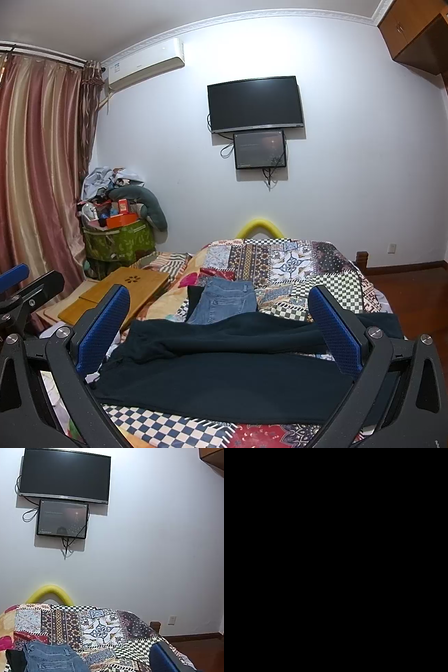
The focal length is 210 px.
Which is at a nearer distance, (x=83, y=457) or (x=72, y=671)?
(x=72, y=671)

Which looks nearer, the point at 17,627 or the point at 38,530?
the point at 17,627

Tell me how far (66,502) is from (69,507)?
0.044 meters

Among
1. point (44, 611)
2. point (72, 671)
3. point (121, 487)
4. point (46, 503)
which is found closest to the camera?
point (72, 671)

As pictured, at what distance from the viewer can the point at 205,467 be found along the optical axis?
80.93 inches

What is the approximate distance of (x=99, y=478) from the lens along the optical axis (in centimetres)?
165.1

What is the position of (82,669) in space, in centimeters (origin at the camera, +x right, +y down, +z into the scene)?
(-8.1, 34.7, 59.4)

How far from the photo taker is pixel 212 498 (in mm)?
2107

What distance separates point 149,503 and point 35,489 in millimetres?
1003

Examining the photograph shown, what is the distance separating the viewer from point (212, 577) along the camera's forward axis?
7.220 feet

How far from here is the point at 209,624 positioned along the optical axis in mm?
2294

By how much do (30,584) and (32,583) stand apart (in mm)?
15

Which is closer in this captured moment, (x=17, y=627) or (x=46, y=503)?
(x=17, y=627)

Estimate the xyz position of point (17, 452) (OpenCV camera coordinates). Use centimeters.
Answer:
(-73.8, -94.8, 148.4)

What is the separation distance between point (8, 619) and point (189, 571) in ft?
5.910

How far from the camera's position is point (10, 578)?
1578 mm

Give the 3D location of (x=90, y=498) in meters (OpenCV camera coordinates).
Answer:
(-0.154, -0.495, 1.646)

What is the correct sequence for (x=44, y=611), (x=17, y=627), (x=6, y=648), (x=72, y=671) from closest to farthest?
1. (x=72, y=671)
2. (x=6, y=648)
3. (x=17, y=627)
4. (x=44, y=611)

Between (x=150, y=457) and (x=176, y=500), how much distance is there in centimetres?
47.5

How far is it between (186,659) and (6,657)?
0.750 m

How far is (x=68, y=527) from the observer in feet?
5.272

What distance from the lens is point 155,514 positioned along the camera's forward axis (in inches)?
74.99

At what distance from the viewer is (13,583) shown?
158.7cm
